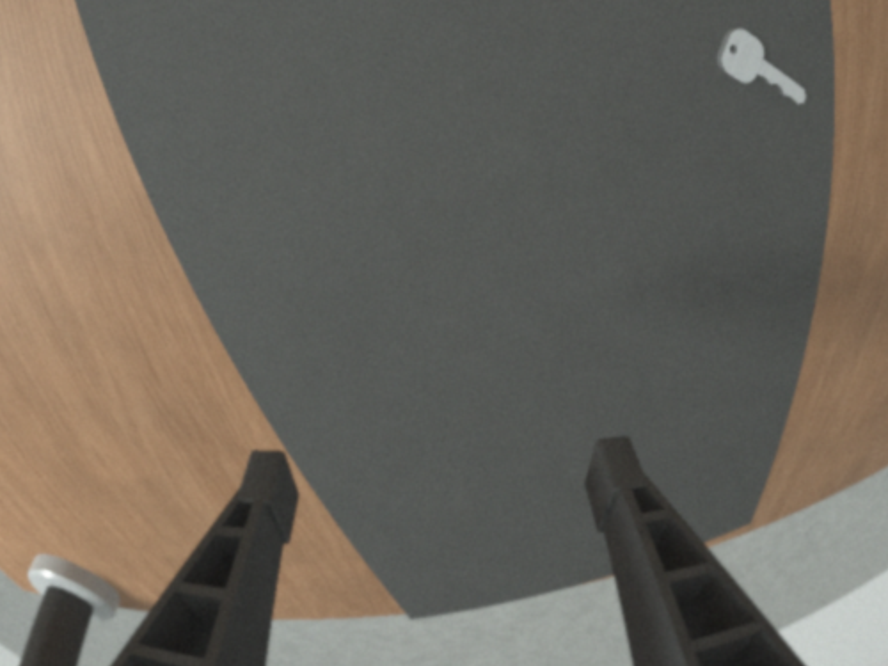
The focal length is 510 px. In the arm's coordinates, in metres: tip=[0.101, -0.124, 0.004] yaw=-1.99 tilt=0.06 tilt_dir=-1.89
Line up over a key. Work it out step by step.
Key: pixel (753, 64)
Going straight down, the gripper lands at: (419, 269)
Error right in the image ~ 0.135 m
Error up in the image ~ 0.085 m
Image right, in the arm's axes = (cos(yaw), sin(yaw)) = (cos(-1.99), sin(-1.99)) = (-0.407, -0.913)
Image up, in the arm's axes = (-sin(yaw), cos(yaw)) = (0.913, -0.407)
Move = error right * image right + error up * image up = 0.135 * (-0.407, -0.913) + 0.085 * (0.913, -0.407) = (0.023, -0.158) m
Goal = tip + move = (0.101, -0.124) + (0.023, -0.158) = (0.124, -0.282) m
Length of the move = sqrt(0.023**2 + (-0.158)**2) = 0.160 m
Lined up before moving (within 0.02 m)? 0.160 >= 0.02, so no
